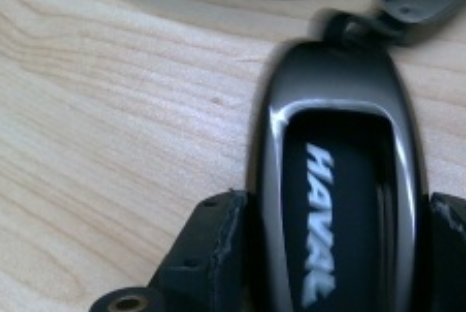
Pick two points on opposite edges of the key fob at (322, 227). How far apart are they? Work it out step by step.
Physical size ≈ 3.3 cm
Endpoints: (256, 227), (423, 227)
Apparent size = 423 − 256 = 167 px
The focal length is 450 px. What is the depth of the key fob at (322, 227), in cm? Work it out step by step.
Depth = focal length × physical size / apparent size = 450 × 3.3 / 167 = 8.9 cm
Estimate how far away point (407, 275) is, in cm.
8.5
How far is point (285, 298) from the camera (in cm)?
8.4
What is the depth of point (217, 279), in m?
0.071
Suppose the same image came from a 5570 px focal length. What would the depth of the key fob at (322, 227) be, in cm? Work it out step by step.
Depth = focal length × physical size / apparent size = 5570 × 3.3 / 167 = 110.1 cm
